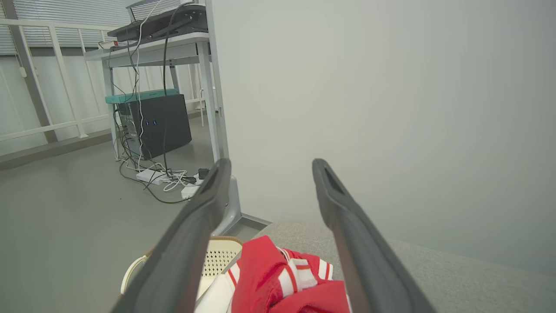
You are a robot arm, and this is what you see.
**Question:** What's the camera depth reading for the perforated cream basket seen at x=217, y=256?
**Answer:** The depth is 60.7 cm.

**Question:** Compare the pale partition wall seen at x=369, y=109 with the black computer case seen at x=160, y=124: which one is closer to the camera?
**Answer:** Going with the pale partition wall.

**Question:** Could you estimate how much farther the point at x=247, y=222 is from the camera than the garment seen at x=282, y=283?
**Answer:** It's 72.4 cm farther away.

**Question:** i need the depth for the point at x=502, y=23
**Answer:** Looks like 36.4 cm.

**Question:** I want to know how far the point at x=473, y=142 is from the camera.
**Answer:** Looks like 44.5 cm.

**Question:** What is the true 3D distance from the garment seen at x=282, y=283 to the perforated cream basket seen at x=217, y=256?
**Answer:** The distance is about 53.3 cm.

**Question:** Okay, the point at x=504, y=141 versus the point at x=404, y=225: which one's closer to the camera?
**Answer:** The point at x=504, y=141 is closest.

